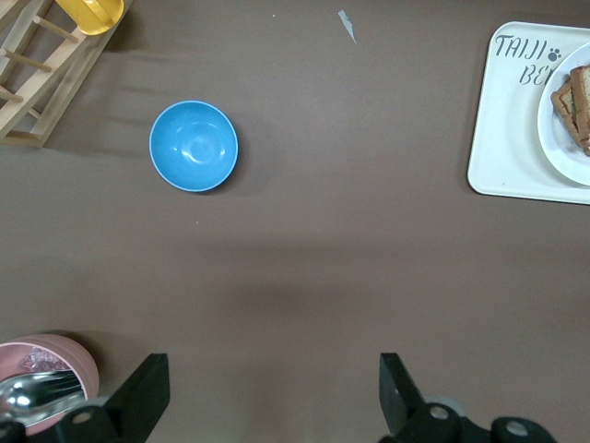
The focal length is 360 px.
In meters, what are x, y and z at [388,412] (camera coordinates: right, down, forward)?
(0.034, 0.070, 0.133)

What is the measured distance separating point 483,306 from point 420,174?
25.9cm

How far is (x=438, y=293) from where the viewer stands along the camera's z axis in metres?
0.620

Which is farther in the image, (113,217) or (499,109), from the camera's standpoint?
(113,217)

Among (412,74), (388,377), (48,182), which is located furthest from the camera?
(48,182)

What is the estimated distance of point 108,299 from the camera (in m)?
0.632

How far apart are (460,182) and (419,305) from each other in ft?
0.724

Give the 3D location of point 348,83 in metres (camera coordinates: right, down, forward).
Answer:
(0.079, -0.225, 0.566)

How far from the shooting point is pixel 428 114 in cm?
57.2

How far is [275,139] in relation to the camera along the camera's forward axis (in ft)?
1.909

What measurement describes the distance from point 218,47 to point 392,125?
303mm

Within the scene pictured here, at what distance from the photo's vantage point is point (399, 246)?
1.994ft

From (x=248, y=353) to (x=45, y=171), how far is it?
1.532 feet

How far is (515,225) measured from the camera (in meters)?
0.598

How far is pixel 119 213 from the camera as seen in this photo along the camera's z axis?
1.987 feet

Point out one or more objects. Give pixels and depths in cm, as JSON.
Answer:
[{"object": "plate", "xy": [558, 143], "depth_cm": 57.4}, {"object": "tray", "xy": [507, 138], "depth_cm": 57.5}]

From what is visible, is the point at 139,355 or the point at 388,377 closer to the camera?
the point at 388,377

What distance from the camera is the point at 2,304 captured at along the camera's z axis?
0.636 m
